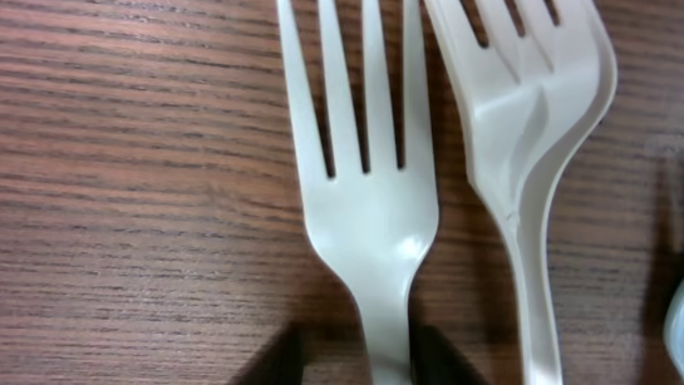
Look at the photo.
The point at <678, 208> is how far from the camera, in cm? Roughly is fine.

9

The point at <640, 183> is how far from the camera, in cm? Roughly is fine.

8

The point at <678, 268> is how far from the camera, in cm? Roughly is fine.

9

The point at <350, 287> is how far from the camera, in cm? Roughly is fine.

9

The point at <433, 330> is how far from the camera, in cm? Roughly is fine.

9

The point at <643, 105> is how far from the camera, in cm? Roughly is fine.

8

